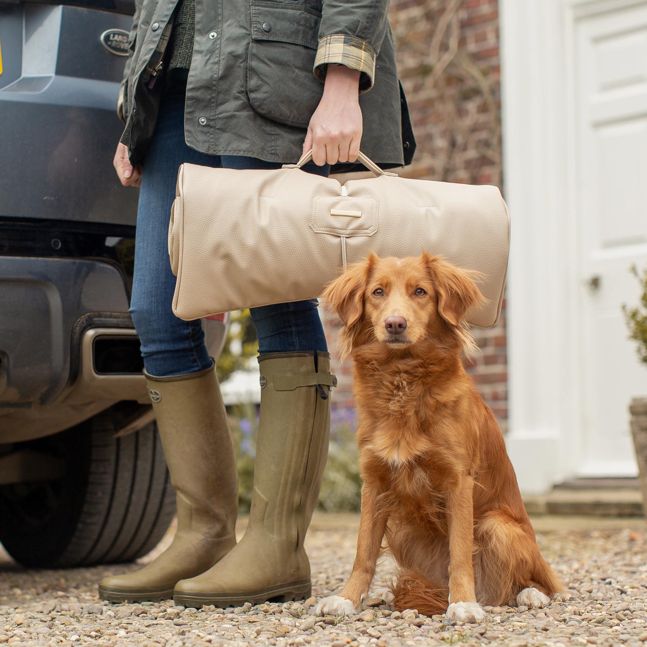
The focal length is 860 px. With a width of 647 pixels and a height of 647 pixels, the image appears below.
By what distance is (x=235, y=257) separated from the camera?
6.81 feet

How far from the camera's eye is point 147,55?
2.18 metres

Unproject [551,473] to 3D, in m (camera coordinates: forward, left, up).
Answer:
(5.09, -1.35, -0.89)

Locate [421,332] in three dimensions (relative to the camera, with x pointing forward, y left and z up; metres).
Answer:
(2.13, -0.24, -0.02)

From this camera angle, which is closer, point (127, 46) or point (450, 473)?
point (450, 473)

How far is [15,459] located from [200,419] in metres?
0.87

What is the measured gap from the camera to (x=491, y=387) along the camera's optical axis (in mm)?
5496

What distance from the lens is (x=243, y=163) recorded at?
227 cm

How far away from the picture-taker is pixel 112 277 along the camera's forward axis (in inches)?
97.0

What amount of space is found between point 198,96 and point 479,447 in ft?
3.76

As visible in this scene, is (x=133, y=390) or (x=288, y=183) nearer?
(x=288, y=183)

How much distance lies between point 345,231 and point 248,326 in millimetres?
3611

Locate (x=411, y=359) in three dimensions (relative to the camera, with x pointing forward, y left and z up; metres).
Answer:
(2.17, -0.22, -0.09)

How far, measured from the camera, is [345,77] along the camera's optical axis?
217 cm

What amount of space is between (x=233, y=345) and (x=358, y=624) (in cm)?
368

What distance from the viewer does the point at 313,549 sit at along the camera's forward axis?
396 centimetres

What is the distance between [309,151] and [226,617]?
1175mm

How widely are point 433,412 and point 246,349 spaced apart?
3.50 m

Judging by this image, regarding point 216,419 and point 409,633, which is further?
point 216,419

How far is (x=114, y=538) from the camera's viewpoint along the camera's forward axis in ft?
10.2

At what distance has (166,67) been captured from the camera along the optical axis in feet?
7.52
